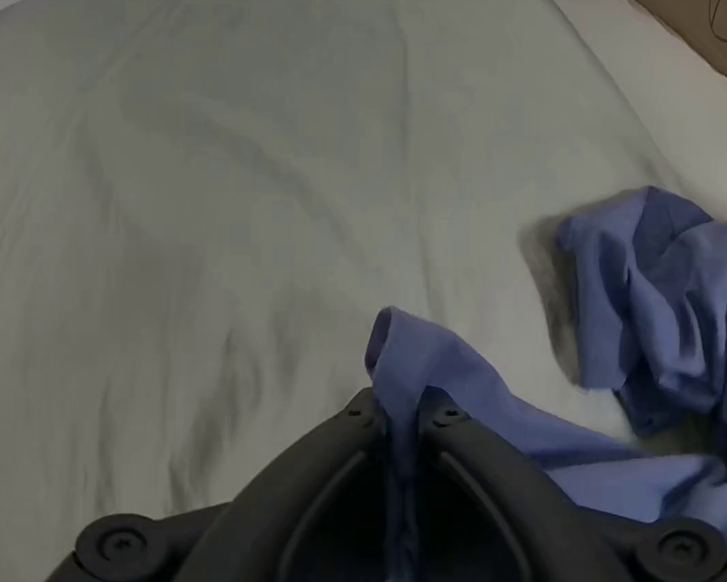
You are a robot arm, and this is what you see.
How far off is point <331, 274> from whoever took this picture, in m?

~0.191 m

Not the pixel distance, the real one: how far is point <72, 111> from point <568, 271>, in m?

~0.392 m

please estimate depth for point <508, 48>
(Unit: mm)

~307 mm

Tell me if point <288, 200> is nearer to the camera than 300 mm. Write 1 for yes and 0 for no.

1

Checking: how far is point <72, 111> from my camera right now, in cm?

~24.7 cm

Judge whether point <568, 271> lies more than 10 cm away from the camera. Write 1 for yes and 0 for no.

1

